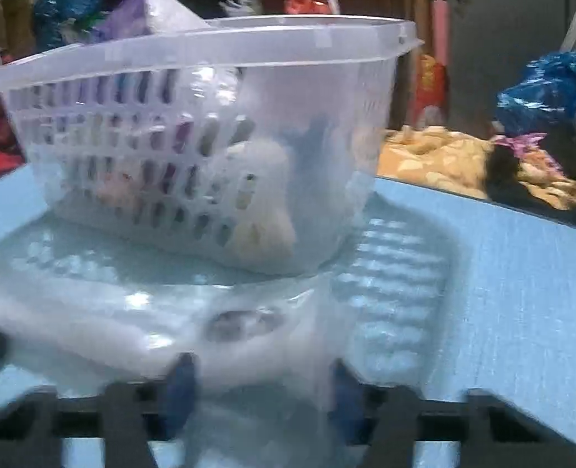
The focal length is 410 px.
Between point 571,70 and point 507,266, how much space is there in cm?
146.1

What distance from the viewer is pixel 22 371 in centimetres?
16.3

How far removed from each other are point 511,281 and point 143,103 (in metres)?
0.215

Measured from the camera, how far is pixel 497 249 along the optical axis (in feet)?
0.768

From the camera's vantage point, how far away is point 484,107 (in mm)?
2198

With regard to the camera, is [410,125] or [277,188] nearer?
[277,188]

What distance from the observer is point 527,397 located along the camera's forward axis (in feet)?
0.467

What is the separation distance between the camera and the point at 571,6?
1.687 meters

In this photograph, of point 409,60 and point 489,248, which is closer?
point 489,248

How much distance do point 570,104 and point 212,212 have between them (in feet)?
4.576

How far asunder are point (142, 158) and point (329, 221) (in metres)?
0.104

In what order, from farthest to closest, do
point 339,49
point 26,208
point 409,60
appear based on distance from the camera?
point 409,60
point 26,208
point 339,49

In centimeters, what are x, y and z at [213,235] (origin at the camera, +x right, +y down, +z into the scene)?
(-4.0, 0.0, 22.1)

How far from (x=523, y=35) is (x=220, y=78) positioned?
248.7 centimetres

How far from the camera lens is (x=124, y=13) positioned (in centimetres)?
24.7

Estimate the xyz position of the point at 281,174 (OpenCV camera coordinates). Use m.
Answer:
(-0.003, -0.027, 0.184)

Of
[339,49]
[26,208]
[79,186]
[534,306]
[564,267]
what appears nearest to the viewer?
[339,49]

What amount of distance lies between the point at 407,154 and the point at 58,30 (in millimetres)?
2777

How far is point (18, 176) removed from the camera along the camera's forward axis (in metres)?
0.385

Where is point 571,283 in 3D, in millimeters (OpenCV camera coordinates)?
(170, 25, 204)

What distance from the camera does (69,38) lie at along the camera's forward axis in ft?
8.082

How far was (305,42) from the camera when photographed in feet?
0.456
